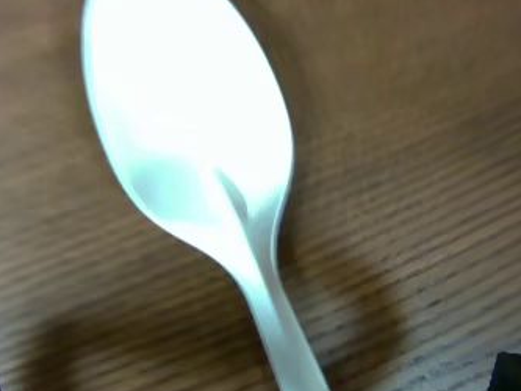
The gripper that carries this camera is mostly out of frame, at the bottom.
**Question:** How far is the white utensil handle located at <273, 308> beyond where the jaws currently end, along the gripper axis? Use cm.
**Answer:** 1.4

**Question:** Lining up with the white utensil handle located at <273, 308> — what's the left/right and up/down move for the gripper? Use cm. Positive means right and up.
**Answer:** [0.6, 0.5]

